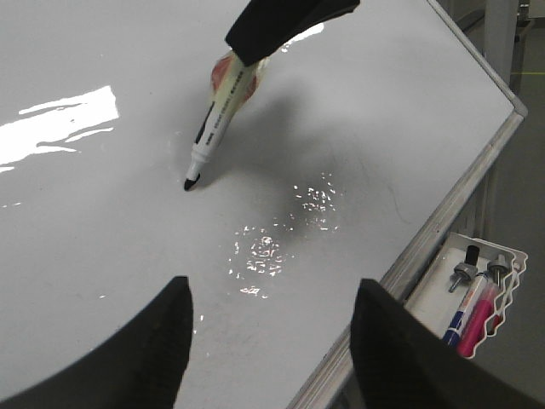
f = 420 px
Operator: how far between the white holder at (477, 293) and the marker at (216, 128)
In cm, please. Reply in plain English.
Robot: 41.5 centimeters or so.
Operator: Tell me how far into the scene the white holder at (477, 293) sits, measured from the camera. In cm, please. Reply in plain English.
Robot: 51.8 centimeters, roughly.
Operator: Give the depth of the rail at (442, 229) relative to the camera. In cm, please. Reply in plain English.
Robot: Its depth is about 38.4 centimeters.
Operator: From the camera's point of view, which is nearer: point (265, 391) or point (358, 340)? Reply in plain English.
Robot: Point (358, 340).
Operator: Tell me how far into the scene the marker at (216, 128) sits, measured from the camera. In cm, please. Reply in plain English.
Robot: 26.8 centimeters or so.
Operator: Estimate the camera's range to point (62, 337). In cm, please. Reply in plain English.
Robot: Depth: 20.3 centimeters.
